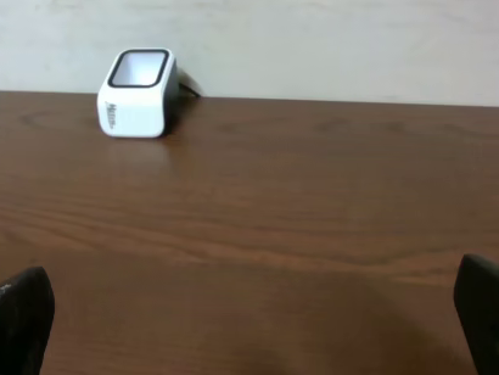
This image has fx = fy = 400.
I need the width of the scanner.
103 millimetres.
